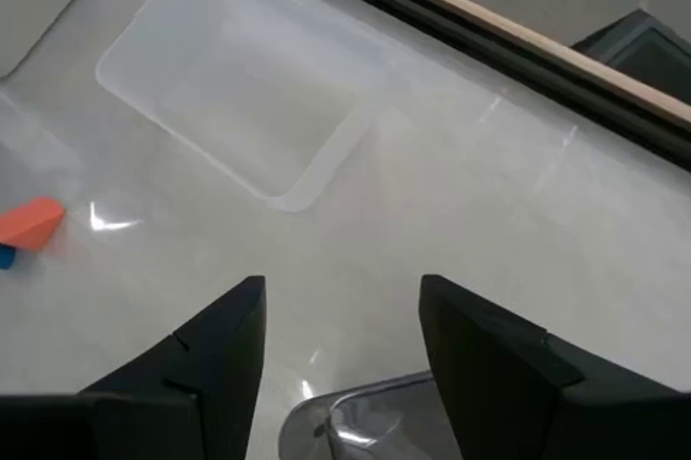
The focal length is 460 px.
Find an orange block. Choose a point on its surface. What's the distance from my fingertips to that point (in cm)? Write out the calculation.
Where the fingertips would meet: at (354, 302), depth ~ 10.9 cm
Orange block: at (21, 230), depth ~ 35.7 cm
Ahead = object depth - fingertip depth = 35.7 - 10.9 = 24.8 cm
Right of the fingertips ~ -23.5 cm
Down from the fingertips ~ -1.4 cm
Straight-line distance = sqrt(ahead**2 + right**2 + down**2) = sqrt(24.8**2 + (-23.5)**2 + (-1.4)**2) = 34.2 cm
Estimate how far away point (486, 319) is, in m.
0.081
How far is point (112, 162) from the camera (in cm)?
39.3
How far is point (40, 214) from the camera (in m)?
0.374
